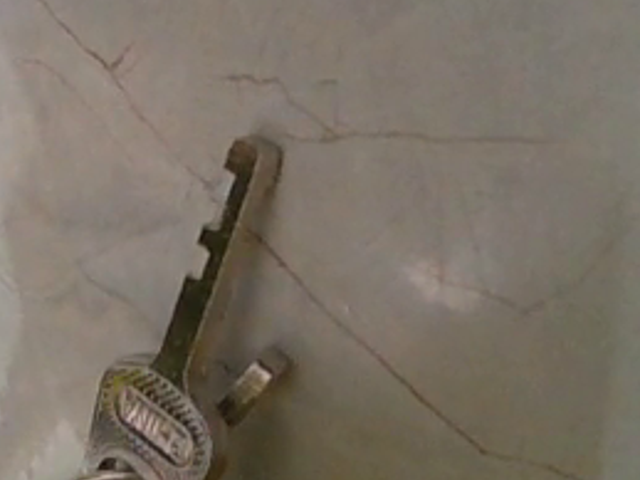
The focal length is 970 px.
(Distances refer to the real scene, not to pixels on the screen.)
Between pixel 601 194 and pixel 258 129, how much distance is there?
0.028m

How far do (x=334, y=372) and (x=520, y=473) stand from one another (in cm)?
1.7

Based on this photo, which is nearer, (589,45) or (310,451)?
(589,45)

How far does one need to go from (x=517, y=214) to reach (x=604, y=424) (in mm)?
15

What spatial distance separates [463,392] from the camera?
7.3cm

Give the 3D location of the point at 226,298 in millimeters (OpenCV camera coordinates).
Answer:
(-8, 5, 84)

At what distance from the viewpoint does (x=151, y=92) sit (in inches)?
3.28

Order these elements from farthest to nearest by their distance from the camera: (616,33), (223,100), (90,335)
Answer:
1. (90,335)
2. (223,100)
3. (616,33)

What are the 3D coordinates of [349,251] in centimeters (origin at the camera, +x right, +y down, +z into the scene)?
(0.2, 0.1, 7.5)

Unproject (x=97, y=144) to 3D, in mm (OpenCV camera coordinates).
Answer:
(-21, -9, 90)

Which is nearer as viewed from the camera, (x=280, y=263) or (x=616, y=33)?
(x=616, y=33)

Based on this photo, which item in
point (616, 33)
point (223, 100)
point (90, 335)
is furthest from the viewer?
point (90, 335)

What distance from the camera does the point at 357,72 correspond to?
0.070m

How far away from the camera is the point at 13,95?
0.313ft

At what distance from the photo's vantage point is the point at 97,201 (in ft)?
0.302

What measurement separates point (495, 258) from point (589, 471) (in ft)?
0.052

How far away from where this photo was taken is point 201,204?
0.083 meters

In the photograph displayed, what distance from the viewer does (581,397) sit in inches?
2.63

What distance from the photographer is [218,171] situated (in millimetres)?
81

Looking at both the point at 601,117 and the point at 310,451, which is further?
the point at 310,451

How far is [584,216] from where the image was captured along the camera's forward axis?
0.063m
